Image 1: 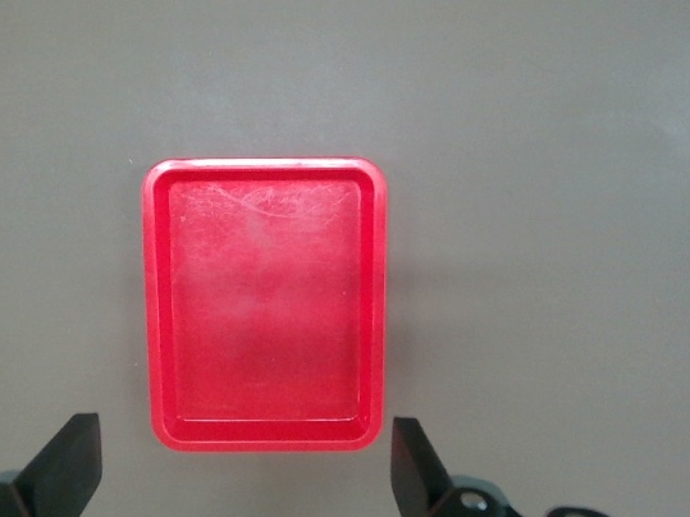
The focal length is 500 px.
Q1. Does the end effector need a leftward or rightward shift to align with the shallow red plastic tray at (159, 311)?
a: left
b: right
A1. a

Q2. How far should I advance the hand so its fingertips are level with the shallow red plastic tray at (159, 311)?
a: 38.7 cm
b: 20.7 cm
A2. a

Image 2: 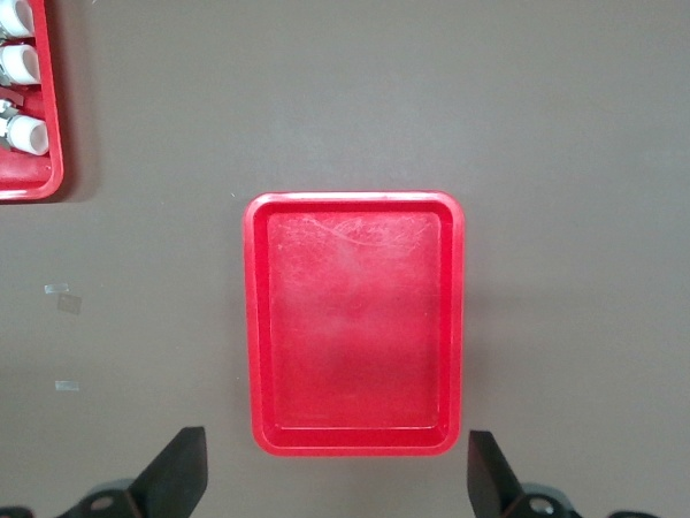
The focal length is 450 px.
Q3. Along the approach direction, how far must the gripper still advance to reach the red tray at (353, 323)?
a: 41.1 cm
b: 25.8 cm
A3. a

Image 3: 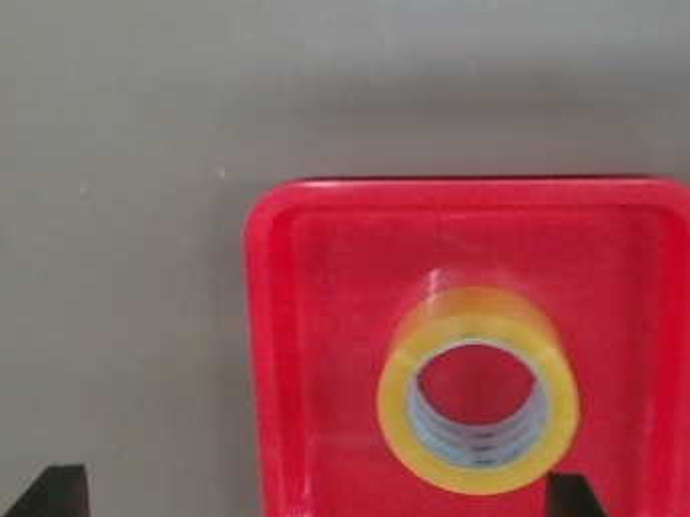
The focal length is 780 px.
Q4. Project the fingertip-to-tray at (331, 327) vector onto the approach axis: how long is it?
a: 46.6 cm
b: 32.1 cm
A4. b

